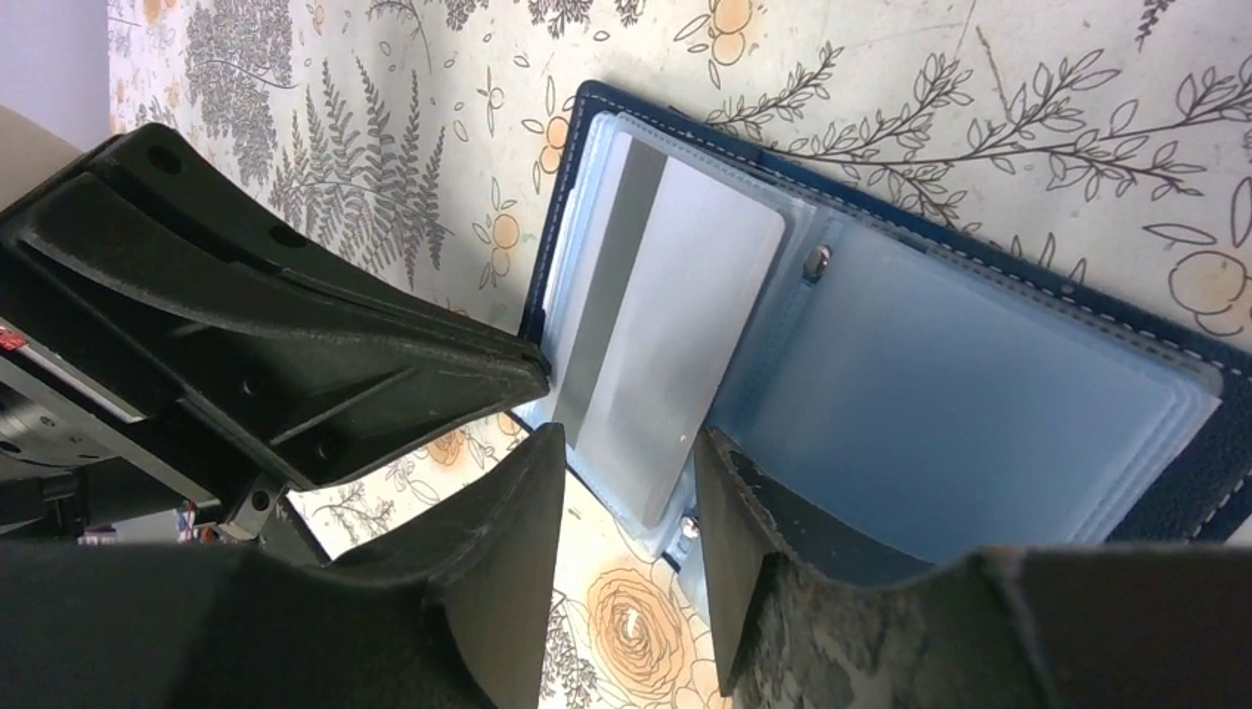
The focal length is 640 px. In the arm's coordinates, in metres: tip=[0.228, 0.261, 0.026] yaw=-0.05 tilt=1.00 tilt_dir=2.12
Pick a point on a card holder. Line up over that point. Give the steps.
Card holder: pixel (1171, 488)
Going straight down, the gripper lands at: (657, 433)
Offset right in the picture: about 0.097 m
Offset up in the picture: about 0.005 m, after correcting for the viewing angle (in raw pixels, the point is below the landing spot)
Picture right, in the arm's axes = (cos(yaw), sin(yaw)) = (cos(-0.05), sin(-0.05)) = (0.999, -0.050)
Picture up, in the arm's axes = (-sin(yaw), cos(yaw)) = (0.050, 0.999)
Move = offset right * picture right + offset up * picture up = 0.097 * (0.999, -0.050) + 0.005 * (0.050, 0.999) = (0.097, 0.000) m
Target = tip + move = (0.228, 0.261) + (0.097, 0.000) = (0.325, 0.261) m
Length of the move = sqrt(0.097^2 + 0.000^2) = 0.097 m
Lined up already (within 0.02 m)? 0.097 >= 0.02, so no
